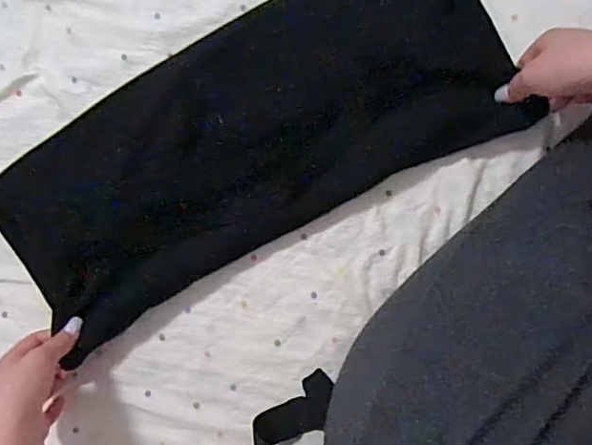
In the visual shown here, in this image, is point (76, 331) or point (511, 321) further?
point (76, 331)

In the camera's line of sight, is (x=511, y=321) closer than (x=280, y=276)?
Yes

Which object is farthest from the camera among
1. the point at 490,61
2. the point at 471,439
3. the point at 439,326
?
the point at 490,61

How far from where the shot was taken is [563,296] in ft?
1.189

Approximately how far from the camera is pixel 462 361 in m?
0.373

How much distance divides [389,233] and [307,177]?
91 mm

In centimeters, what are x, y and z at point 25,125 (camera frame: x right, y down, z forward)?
(-26.8, -9.6, 54.8)

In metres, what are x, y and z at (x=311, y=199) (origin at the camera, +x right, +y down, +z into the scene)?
(0.015, -0.021, 0.509)

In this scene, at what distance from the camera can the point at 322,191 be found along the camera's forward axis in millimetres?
508

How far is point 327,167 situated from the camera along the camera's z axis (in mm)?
504

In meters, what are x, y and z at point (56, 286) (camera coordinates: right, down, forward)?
(-0.225, 0.060, 0.518)

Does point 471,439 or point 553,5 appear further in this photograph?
point 553,5

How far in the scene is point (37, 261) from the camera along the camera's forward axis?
52.7cm

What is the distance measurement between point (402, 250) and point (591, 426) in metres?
0.215

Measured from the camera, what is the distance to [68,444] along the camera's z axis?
0.521 m

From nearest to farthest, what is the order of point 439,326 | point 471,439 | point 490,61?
point 471,439 < point 439,326 < point 490,61

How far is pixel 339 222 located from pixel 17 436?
0.310 meters

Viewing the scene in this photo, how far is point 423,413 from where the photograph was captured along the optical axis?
364mm

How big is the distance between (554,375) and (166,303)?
339 millimetres

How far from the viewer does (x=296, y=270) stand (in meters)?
0.516

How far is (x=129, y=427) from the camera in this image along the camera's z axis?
20.49 inches

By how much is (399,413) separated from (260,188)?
0.774 feet

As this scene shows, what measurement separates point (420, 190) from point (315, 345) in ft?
0.567
